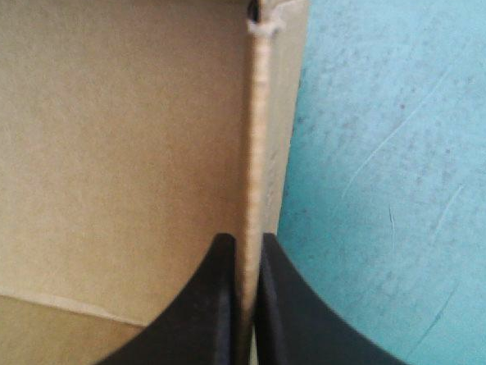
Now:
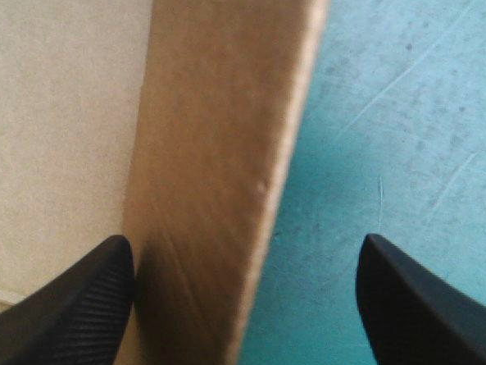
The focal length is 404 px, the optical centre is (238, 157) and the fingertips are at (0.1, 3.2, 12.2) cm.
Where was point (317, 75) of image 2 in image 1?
[336, 129]
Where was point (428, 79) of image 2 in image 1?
[419, 130]
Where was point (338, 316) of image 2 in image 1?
[364, 330]
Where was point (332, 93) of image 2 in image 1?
[347, 142]
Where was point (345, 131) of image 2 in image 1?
[359, 171]
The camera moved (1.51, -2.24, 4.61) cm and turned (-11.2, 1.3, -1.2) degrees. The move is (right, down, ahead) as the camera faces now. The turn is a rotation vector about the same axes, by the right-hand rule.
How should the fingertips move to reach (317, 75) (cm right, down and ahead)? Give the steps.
Match in image 1: (336, 129)
Lens distortion: small
With the camera's turn undone = (336, 129) rotated by (11.2, -1.3, 1.2) degrees = (331, 50)
Parallax in y = 50 - 75 = -25 px
Pixels from centre = 50 - 157 = -107 px
Depth = (focal length * move down - pixels from centre * move ahead) / parallax = (404 * (-2.24) - (-107) * 4.61) / (-25) = (-904.96 - (-493.27)) / (-25) = -411.69 / (-25) = 16.5 cm
Right of the camera = (x - centre x) * depth / focal length = (317 - 238) * 16.5 / 404 = 3.2 cm
Down from the camera = (y - centre y) * depth / focal length = (75 - 157) * 16.5 / 404 = -3.3 cm
From the fingertips = (right, down, depth) - fingertips = (3.2, -3.3, 16.5) - (0.1, 3.2, 12.2) = (3.1, -6.5, 4.3) cm
Is that point where the fingertips would close? no
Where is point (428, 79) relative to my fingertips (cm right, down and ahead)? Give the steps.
Match in image 1: (419, 130)
Lens distortion: small
With the camera's turn undone = (419, 130) rotated by (11.2, -1.3, 1.2) degrees = (415, 53)
Parallax in y = 53 - 79 = -26 px
Pixels from centre = 53 - 157 = -104 px
Depth = (focal length * move down - pixels from centre * move ahead) / parallax = (404 * (-2.24) - (-104) * 4.61) / (-26) = (-904.96 - (-479.44)) / (-26) = -425.52 / (-26) = 16.4 cm
Right of the camera = (x - centre x) * depth / focal length = (428 - 238) * 16.4 / 404 = 7.7 cm
Down from the camera = (y - centre y) * depth / focal length = (79 - 157) * 16.4 / 404 = -3.2 cm
From the fingertips = (right, down, depth) - fingertips = (7.7, -3.2, 16.4) - (0.1, 3.2, 12.2) = (7.6, -6.4, 4.2) cm
Is that point where the fingertips would close? no
